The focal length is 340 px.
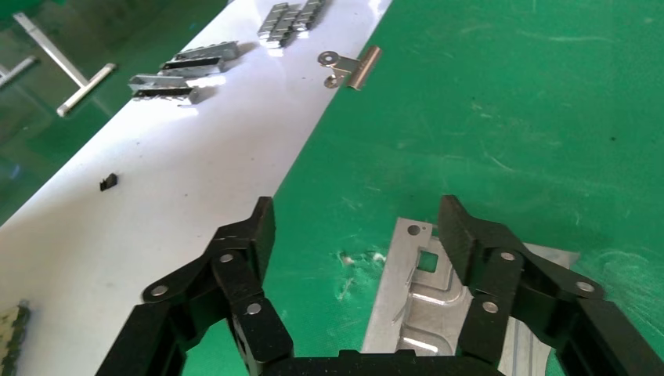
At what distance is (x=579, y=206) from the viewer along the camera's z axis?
0.802 ft

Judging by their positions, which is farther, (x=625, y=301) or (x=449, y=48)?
(x=449, y=48)

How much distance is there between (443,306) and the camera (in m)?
0.21

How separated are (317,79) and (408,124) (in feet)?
1.07

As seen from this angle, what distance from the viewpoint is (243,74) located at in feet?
2.11

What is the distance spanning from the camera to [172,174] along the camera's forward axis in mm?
539

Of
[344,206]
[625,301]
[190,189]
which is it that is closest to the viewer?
[625,301]

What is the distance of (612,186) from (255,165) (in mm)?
423

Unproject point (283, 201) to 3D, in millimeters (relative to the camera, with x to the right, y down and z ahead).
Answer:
(-42, 8, 293)

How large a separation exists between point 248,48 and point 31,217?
1.584 ft

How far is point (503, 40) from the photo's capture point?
362 mm

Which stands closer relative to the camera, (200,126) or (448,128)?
(448,128)

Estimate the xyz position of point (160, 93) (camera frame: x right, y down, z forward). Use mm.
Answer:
(-323, -184, 633)

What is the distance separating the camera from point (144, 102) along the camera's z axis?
2.157 feet

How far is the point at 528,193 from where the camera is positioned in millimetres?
258

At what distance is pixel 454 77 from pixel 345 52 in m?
0.33

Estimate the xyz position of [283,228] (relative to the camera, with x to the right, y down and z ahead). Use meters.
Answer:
(-0.040, 0.030, 0.278)

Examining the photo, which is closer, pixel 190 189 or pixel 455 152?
pixel 455 152

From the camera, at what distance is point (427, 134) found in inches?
12.09

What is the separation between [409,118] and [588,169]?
0.15 metres

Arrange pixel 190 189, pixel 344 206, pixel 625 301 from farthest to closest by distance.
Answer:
pixel 190 189 → pixel 344 206 → pixel 625 301

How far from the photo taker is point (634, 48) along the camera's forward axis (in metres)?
0.33

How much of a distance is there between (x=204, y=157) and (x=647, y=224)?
530 mm
